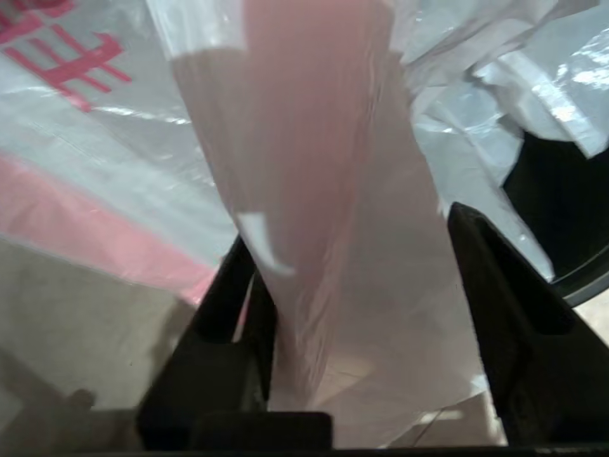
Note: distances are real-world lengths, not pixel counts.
### Could you work out the distance between the point at 472,435 and the point at 602,320?
8.1 inches

### Are the camera and the point at 475,436 less than 14 inches apart? Return a boolean.
False

### what is distance of the point at 602,320 to the camera
17.8 inches

